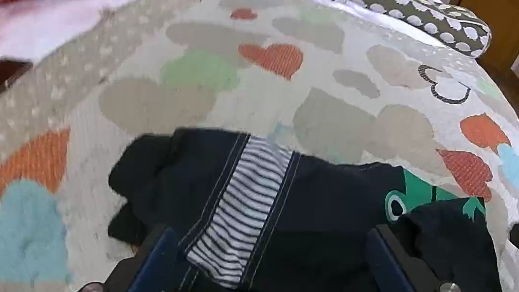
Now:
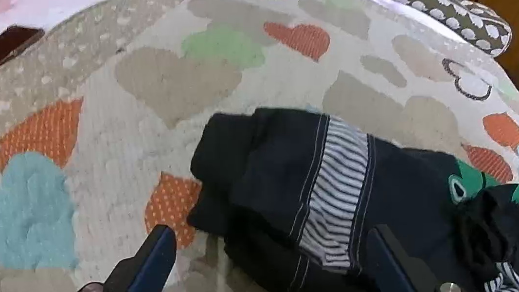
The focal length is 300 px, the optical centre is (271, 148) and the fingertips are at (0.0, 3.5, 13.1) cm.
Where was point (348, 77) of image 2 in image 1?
[320, 93]
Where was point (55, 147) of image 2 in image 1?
[47, 174]
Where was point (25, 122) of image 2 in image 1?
[18, 151]
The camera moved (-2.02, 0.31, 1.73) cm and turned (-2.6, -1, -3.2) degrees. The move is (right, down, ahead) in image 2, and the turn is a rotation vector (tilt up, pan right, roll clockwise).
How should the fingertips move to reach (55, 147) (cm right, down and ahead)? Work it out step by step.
Same point in image 1: (47, 174)
Lens distortion: too large to triangulate
Depth: about 18.3 cm
Right of the camera: about -16.2 cm
Down from the camera: about -0.1 cm
Offset = (right, down, depth) - fingertips = (-16.2, -0.1, 18.3) - (0.0, 3.5, 13.1) = (-16.2, -3.6, 5.2) cm
Would the fingertips close on that exact spot? no
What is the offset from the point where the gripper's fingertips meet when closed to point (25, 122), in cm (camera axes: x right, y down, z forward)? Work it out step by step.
Same point in image 1: (18, 151)
Lens distortion: too large to triangulate
Depth: about 18.2 cm
Right of the camera: about -20.0 cm
Down from the camera: about -2.1 cm
Offset = (right, down, depth) - fingertips = (-20.0, -2.1, 18.2) - (0.0, 3.5, 13.1) = (-20.0, -5.6, 5.1) cm
Would the fingertips close on that exact spot? no
